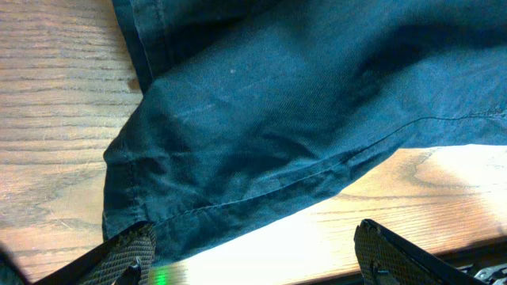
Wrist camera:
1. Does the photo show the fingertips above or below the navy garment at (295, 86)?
Below.
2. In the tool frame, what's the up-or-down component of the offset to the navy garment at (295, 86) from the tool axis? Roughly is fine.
Up 4 centimetres.
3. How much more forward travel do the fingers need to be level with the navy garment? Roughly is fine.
Approx. 6 centimetres.
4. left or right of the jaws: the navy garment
Right.
